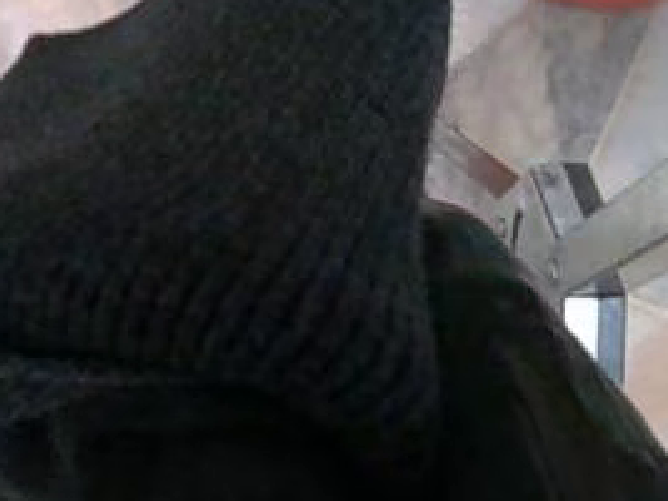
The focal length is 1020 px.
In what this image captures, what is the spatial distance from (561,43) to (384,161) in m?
0.742

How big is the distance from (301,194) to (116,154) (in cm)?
1.2

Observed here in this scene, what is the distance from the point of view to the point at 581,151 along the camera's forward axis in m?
0.756

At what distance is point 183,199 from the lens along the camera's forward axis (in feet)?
0.190

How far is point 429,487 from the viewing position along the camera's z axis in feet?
0.205

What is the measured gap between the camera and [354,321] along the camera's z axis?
57 millimetres

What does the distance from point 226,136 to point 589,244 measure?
0.294 metres

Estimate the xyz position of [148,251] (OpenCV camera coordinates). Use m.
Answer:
(-0.010, 0.000, 0.056)

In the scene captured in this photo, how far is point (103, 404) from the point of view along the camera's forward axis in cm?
6.0

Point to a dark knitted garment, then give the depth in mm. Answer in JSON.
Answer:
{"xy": [193, 251], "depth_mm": 56}

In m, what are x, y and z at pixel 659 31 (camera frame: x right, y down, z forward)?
(0.232, -0.159, 0.785)

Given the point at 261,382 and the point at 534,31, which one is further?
the point at 534,31

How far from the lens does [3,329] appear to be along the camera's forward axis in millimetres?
59

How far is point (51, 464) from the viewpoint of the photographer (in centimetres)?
6.6

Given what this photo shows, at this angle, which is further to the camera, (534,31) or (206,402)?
(534,31)

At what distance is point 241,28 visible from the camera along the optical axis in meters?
0.068

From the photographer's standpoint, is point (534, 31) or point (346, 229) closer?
point (346, 229)
